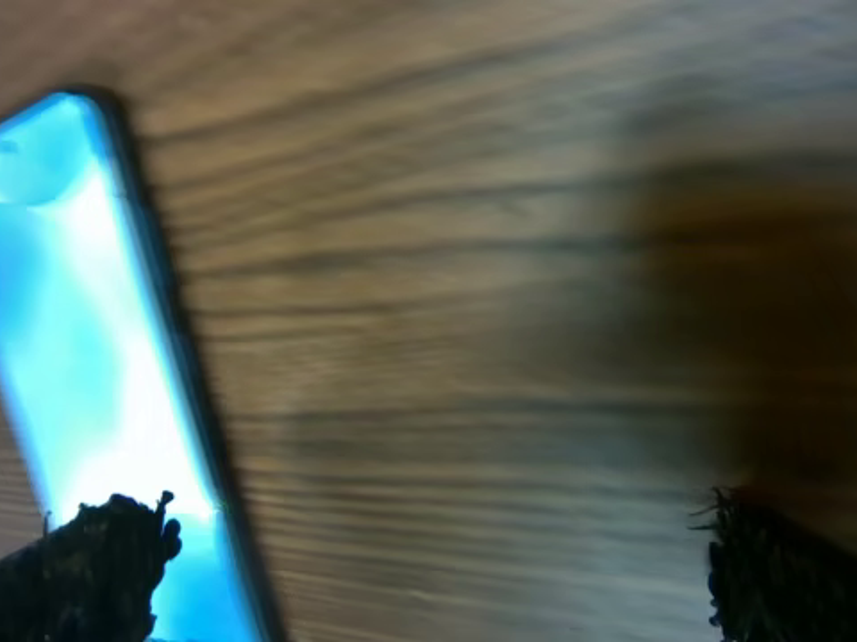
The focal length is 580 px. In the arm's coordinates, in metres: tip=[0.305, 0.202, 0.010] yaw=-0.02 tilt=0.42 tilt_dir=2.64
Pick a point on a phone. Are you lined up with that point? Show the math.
Phone: pixel (45, 213)
Where the gripper would land: (491, 470)
Gap right in the picture ~ -0.114 m
Gap up in the picture ~ 0.048 m
Picture right, in the arm's axes = (cos(yaw), sin(yaw)) = (cos(-0.02), sin(-0.02)) = (1.000, -0.020)
Picture up, in the arm's axes = (-sin(yaw), cos(yaw)) = (0.020, 1.000)
Move = gap right * picture right + gap up * picture up = -0.114 * (1.000, -0.020) + 0.048 * (0.020, 1.000) = (-0.113, 0.050) m
Target = tip + move = (0.305, 0.202) + (-0.113, 0.050) = (0.192, 0.252) m
Distance to move = sqrt((-0.113)**2 + 0.050**2) = 0.124 m
Lined up (within 0.02 m)? 0.124 >= 0.02, so no
